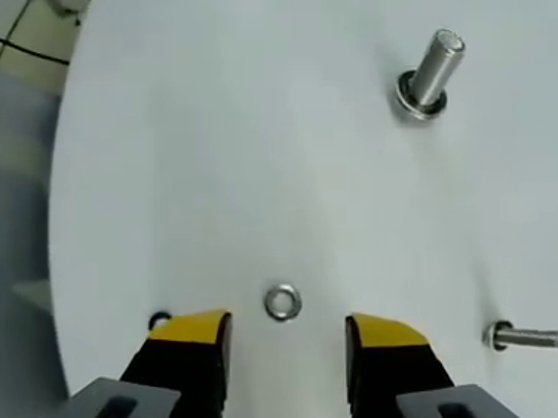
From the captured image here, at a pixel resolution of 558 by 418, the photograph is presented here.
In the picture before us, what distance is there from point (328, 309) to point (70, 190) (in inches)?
7.12

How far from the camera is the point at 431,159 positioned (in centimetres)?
18.0

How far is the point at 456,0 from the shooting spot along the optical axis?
0.741 ft

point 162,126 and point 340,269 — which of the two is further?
point 162,126

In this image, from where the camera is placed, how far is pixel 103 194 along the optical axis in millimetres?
180

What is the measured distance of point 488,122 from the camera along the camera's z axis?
186mm

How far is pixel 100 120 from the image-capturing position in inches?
7.72

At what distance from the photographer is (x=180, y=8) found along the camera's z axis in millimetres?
226

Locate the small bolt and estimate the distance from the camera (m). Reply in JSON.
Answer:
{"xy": [524, 337], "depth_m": 0.118}

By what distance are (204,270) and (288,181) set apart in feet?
0.225

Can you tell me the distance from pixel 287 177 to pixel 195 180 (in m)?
0.054

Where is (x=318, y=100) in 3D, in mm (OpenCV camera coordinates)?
(26, -70, 193)

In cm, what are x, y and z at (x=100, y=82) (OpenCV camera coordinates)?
(-14.3, -9.8, 20.7)

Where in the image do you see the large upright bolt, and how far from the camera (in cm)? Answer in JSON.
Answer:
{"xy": [431, 74], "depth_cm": 14.9}

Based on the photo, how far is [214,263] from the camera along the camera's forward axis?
167 mm

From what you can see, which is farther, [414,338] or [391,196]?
[391,196]

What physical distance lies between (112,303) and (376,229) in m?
0.158

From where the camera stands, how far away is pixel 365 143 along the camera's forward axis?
18.4 cm

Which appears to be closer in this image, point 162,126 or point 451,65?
point 451,65
